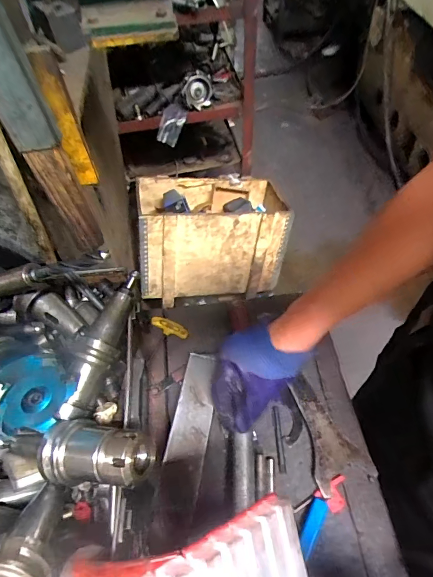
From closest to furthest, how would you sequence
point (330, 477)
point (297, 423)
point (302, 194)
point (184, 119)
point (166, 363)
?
point (330, 477), point (297, 423), point (166, 363), point (184, 119), point (302, 194)

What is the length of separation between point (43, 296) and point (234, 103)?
3.190ft

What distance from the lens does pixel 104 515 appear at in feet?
1.280

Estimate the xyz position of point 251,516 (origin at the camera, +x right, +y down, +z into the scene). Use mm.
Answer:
(21, 139, 222)

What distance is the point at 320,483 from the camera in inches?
16.29

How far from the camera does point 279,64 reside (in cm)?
218.1

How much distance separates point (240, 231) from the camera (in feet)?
3.972

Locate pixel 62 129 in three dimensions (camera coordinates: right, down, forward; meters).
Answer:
(-0.153, -0.158, 0.363)

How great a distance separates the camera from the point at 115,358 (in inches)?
17.09

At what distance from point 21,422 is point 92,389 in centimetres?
7.9

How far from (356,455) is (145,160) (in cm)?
123.6

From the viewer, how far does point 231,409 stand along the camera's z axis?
1.369ft

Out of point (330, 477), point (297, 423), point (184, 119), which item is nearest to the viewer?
point (330, 477)

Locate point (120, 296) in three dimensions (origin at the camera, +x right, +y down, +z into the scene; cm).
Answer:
(-11.9, 1.0, 45.4)

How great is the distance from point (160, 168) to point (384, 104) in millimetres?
1104

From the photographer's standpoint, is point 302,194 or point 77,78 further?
point 302,194

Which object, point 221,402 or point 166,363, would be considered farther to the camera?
point 166,363

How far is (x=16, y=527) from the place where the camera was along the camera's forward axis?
1.071 feet

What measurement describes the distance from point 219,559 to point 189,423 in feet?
0.801

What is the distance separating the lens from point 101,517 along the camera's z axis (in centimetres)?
38.9

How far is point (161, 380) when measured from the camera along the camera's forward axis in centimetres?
49.8

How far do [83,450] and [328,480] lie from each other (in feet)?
0.890

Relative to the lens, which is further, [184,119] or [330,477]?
[184,119]
